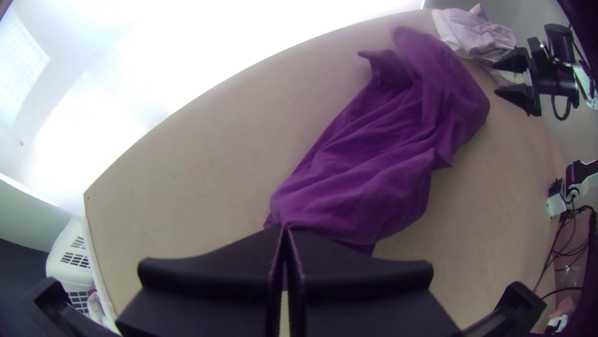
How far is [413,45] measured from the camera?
0.969ft

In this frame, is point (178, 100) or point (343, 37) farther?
point (178, 100)

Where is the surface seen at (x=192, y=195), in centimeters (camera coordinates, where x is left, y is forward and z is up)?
(14.1, 30.8, -3.5)

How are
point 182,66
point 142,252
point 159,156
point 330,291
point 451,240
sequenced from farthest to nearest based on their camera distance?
point 182,66 → point 159,156 → point 142,252 → point 451,240 → point 330,291

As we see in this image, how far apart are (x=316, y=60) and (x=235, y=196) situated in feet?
0.967

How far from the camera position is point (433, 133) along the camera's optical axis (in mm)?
251

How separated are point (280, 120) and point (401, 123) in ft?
0.608

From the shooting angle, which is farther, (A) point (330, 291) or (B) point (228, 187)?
(B) point (228, 187)

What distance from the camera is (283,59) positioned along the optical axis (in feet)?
1.264

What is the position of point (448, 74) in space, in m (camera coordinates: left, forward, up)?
(-0.282, 0.258, 0.168)

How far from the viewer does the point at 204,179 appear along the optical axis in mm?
314

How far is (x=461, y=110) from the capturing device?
249mm

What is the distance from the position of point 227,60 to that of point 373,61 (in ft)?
1.433

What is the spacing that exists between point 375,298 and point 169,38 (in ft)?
1.967

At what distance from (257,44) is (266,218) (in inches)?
21.44

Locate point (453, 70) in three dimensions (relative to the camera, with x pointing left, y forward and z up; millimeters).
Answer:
(-298, 258, 181)

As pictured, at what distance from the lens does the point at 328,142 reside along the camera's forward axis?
289mm

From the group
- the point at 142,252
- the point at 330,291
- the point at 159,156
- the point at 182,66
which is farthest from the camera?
the point at 182,66

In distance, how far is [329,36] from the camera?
40.1 cm

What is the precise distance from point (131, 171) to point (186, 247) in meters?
0.200

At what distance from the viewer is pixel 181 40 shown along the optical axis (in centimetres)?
43.2

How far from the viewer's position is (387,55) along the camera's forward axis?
304mm
